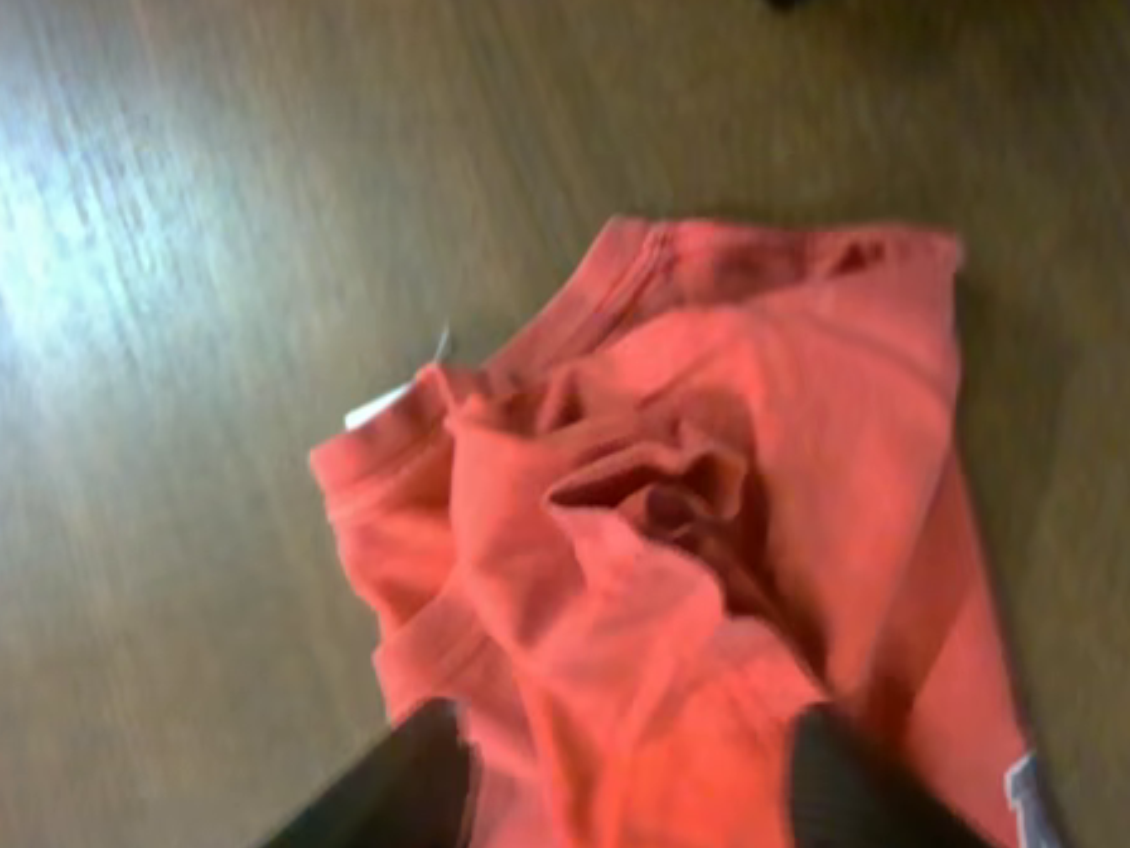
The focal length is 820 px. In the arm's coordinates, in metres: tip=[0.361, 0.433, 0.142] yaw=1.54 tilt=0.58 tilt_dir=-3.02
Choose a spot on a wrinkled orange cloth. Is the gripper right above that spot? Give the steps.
Wrinkled orange cloth: pixel (652, 521)
Where the gripper would land: (670, 646)
Offset right in the picture ~ -0.005 m
Offset up in the picture ~ 0.031 m
Picture right, in the arm's axes = (cos(yaw), sin(yaw)) = (cos(1.54), sin(1.54)) = (0.031, 1.000)
Picture up, in the arm's axes = (-sin(yaw), cos(yaw)) = (-1.000, 0.031)
Move = offset right * picture right + offset up * picture up = -0.005 * (0.031, 1.000) + 0.031 * (-1.000, 0.031) = (-0.031, -0.004) m
New position = tip + move = (0.361, 0.433) + (-0.031, -0.004) = (0.330, 0.429) m
Length of the move = sqrt((-0.031)**2 + (-0.004)**2) = 0.031 m
Lined up (within 0.02 m)? 0.031 >= 0.02, so no
